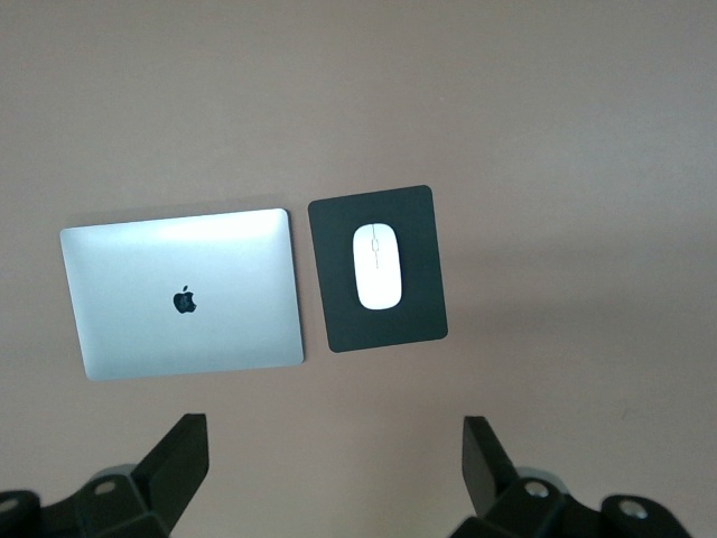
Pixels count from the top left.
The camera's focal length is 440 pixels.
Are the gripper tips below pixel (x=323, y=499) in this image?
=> No.
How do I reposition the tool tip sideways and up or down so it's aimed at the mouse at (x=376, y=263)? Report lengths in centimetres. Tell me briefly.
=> That's 2.9 cm right and 4.0 cm up.
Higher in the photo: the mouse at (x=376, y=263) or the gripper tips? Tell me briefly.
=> The mouse at (x=376, y=263) is higher in the photo.
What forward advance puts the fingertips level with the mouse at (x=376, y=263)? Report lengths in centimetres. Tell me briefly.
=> 40.5 cm.
